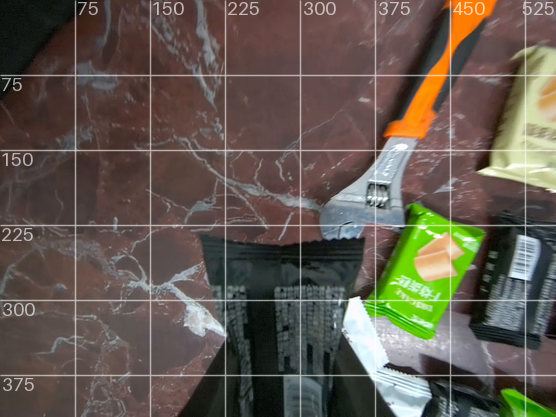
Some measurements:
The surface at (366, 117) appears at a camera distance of 6.4 inches.
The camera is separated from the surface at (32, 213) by 7.2 inches.
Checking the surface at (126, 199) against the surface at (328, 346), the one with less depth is the surface at (328, 346).
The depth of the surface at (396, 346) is 6.9 inches.
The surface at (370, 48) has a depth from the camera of 6.2 inches.
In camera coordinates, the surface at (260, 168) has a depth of 6.7 inches.
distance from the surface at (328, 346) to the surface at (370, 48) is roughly 6.8 inches
